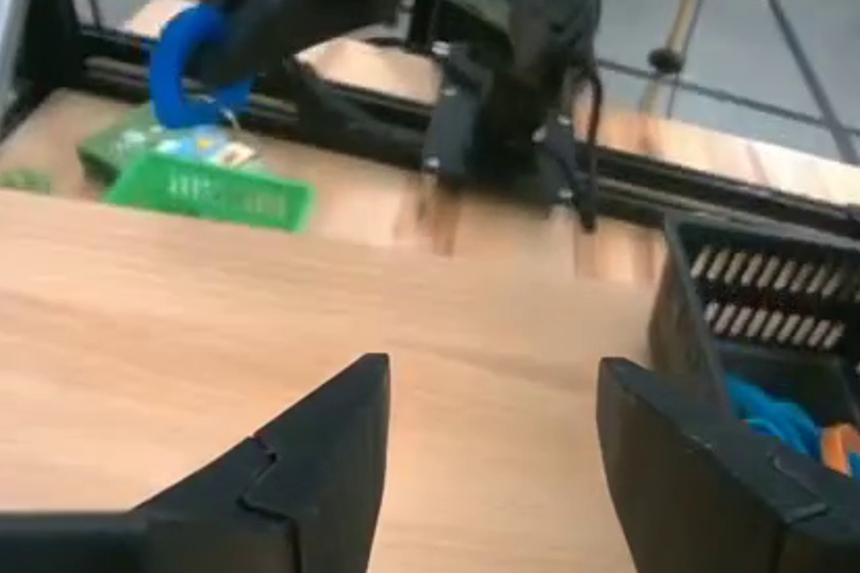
**Question:** Tell the distance of the fingers tips to the green tray at column 169, row 185.
**Answer:** 39.6 cm

**Question:** Tell the distance of the fingers tips to the pale wooden board at column 44, row 345.
**Answer:** 17.7 cm

